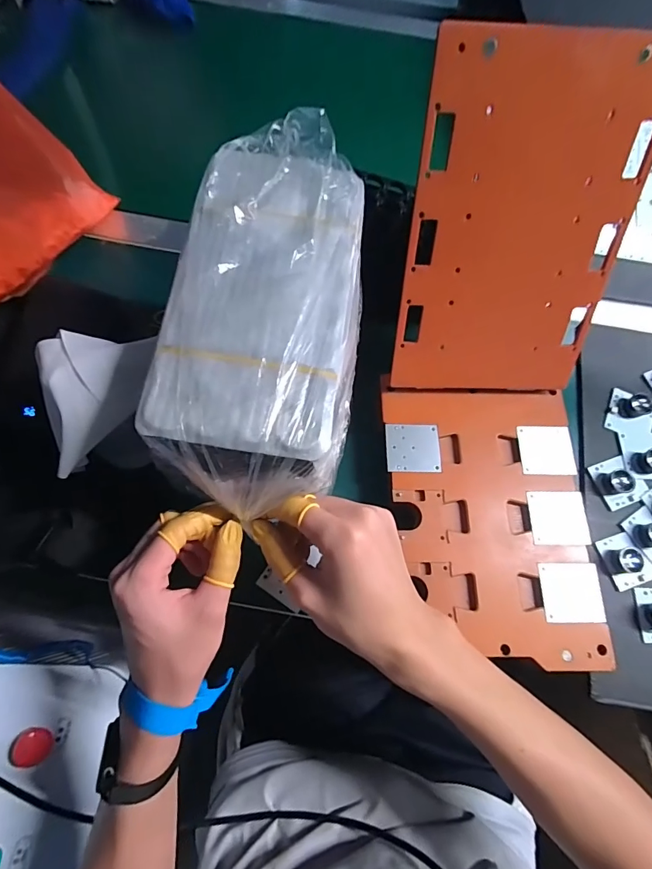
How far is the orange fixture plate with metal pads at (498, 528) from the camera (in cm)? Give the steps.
Edges: (491, 392), (546, 670)
True size ≈ 24.0 cm
Apparent size = √((546 − 491)² + (670 − 392)²) = 283 px
Focal length ≈ 420 px
Distance = focal length × true size / apparent size = 420 × 24.0 / 283 = 35.6 cm
